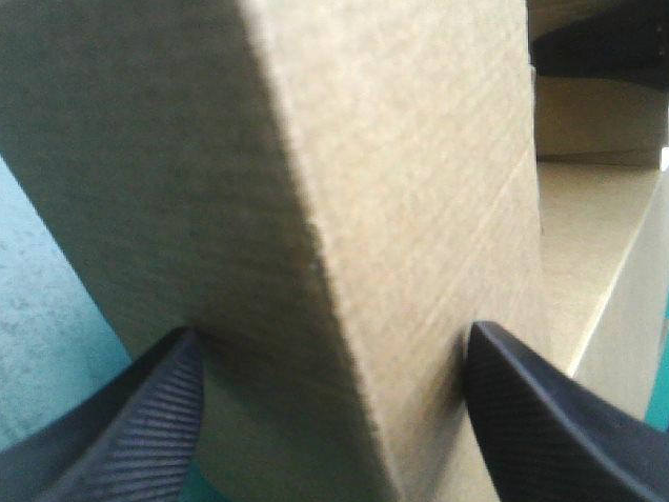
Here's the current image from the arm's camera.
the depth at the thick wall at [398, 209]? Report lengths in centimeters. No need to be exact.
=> Roughly 9 centimeters
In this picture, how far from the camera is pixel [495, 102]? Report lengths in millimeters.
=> Roughly 126 millimeters
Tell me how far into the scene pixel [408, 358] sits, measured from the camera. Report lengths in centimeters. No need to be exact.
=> Roughly 10 centimeters
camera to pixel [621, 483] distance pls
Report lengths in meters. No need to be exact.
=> Roughly 0.06 meters
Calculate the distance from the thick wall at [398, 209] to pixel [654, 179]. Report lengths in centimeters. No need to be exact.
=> Roughly 26 centimeters
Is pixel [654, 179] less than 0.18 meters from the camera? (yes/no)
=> No
